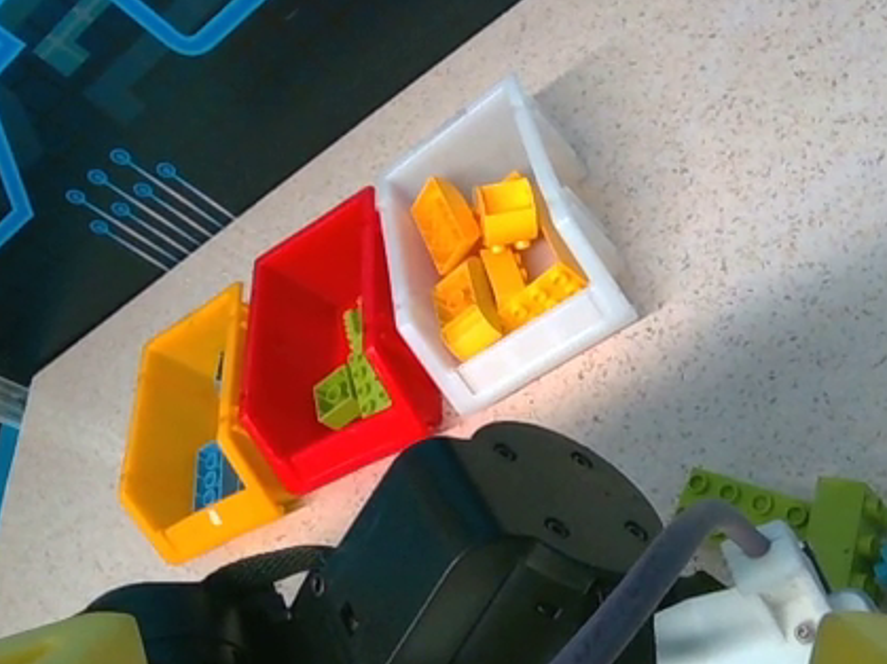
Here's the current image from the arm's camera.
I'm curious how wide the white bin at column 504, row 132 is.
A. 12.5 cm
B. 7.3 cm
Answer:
A.
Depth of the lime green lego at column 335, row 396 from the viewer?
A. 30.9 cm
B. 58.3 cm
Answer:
B.
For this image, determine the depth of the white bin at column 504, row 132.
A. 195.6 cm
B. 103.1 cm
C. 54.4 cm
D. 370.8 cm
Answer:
C.
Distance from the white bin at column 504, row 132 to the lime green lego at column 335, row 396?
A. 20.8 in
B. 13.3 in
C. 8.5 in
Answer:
C.
